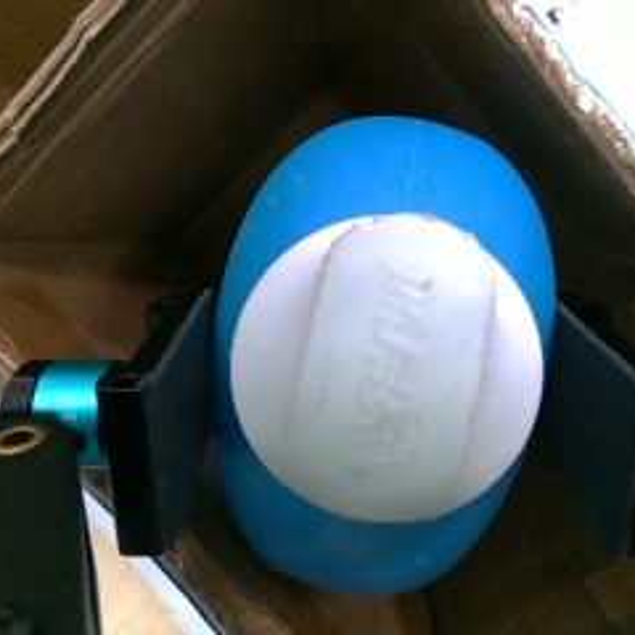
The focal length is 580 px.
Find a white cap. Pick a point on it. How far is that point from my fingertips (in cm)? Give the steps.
Where the fingertips would meet: at (369, 355), depth ≈ 11.4 cm
White cap: at (387, 350), depth ≈ 7.3 cm
Ahead = object depth - fingertip depth = 7.3 - 11.4 = -4.1 cm
Right of the fingertips ≈ -0.1 cm
Down from the fingertips ≈ -0.3 cm
Straight-line distance = sqrt(ahead^2 + right^2 + down^2) = sqrt((-4.1)^2 + (-0.1)^2 + (-0.3)^2) = 4.1 cm
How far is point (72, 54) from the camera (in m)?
0.087
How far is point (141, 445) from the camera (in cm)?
7.4
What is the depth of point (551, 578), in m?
0.147
